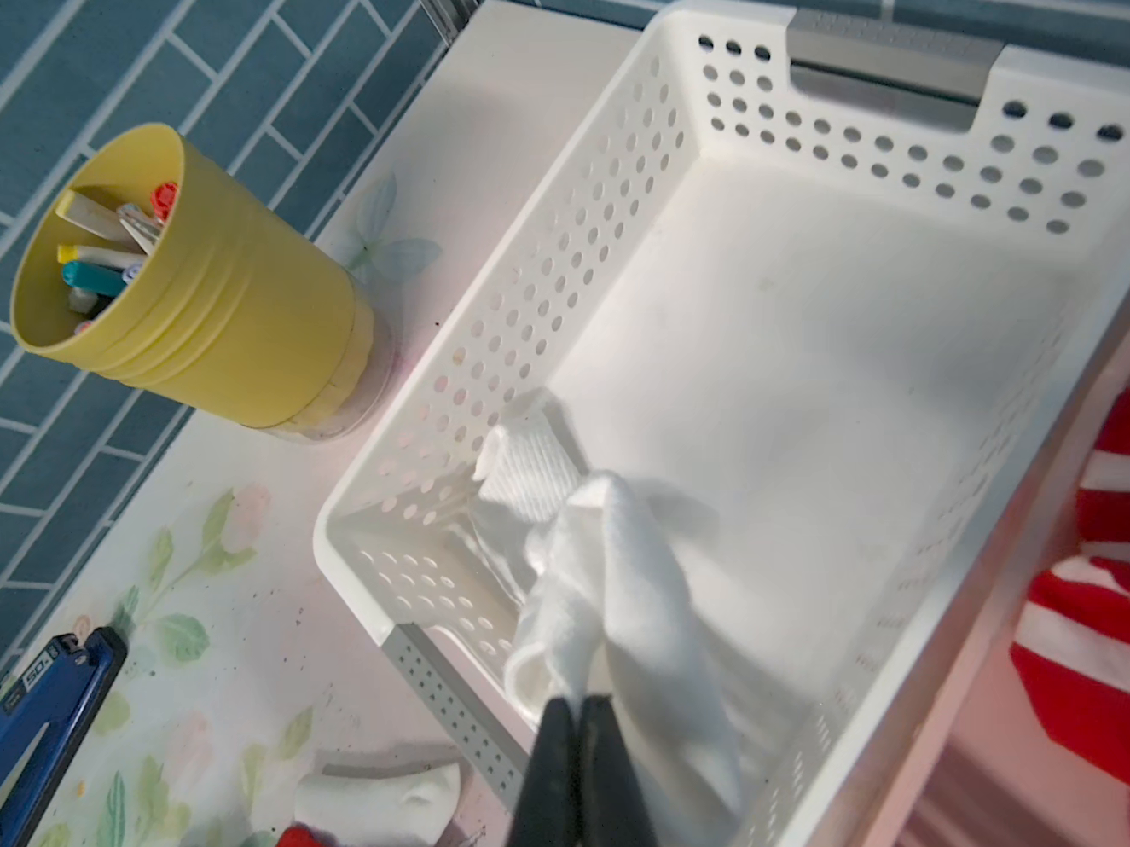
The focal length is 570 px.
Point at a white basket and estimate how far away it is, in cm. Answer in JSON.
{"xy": [803, 293], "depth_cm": 29.7}
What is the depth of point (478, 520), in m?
0.306
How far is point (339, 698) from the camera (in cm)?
32.2
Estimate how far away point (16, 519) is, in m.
0.447
